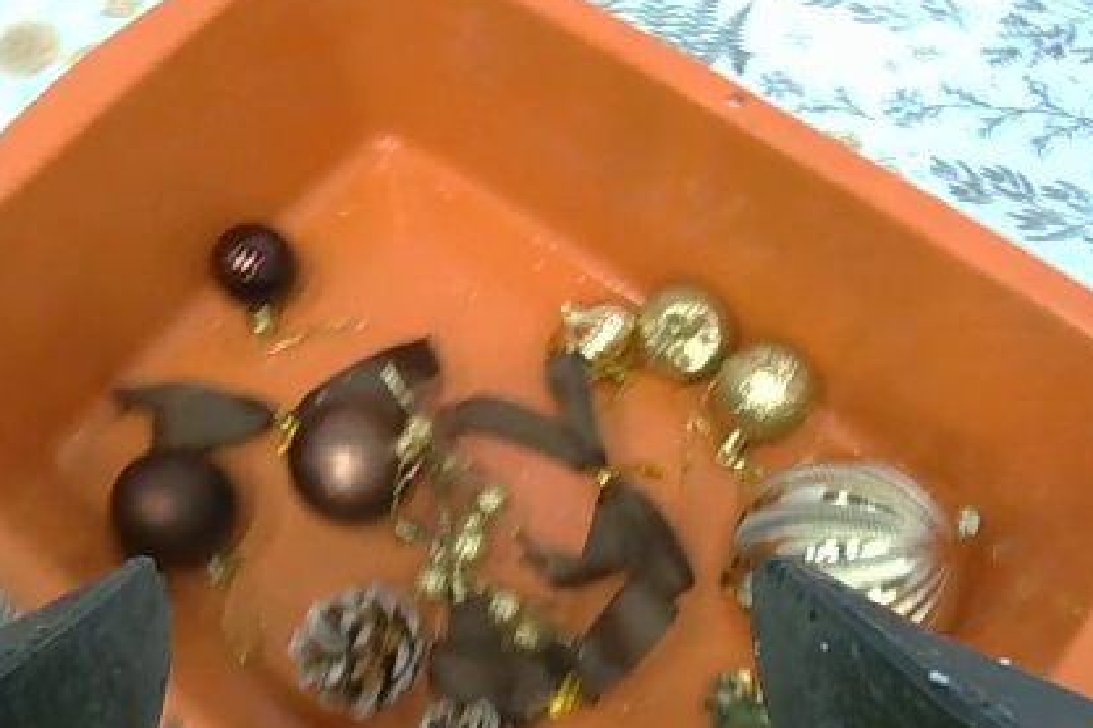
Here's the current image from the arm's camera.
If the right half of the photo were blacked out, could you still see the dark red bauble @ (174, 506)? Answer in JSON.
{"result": "yes"}
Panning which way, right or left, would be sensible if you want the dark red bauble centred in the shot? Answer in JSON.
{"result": "left"}
